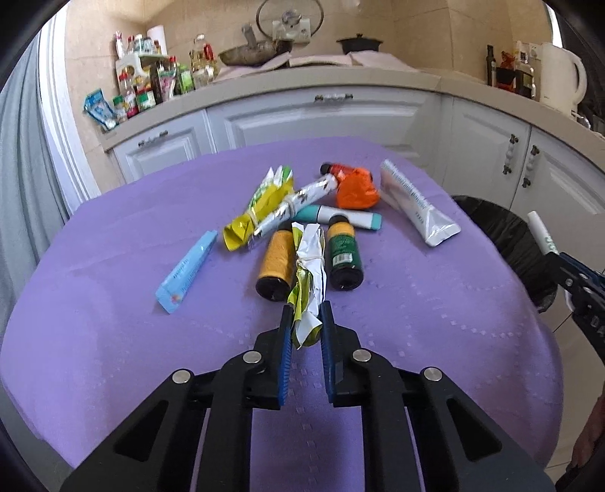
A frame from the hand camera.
<question>Can you estimate how far the light blue sachet at [187, 273] is from the teal tube at [361, 219]?
(A) 73.7 centimetres
(B) 44.0 centimetres
(C) 15.6 centimetres
(D) 26.2 centimetres</question>
<answer>C</answer>
<question>How far is it from the white tube at [416, 204] over to the orange wad at [357, 187]?
(A) 8.4 centimetres
(B) 12.4 centimetres
(C) 3.8 centimetres
(D) 5.7 centimetres</question>
<answer>D</answer>
<question>Guess how far the light blue sachet at [187, 273] is from the lens.
(A) 17.0 centimetres
(B) 5.8 centimetres
(C) 9.9 centimetres</question>
<answer>A</answer>
<question>Give me the depth of the yellow wrapper at [261, 204].
(A) 21.3 centimetres
(B) 78.0 centimetres
(C) 40.7 centimetres
(D) 11.1 centimetres</question>
<answer>A</answer>
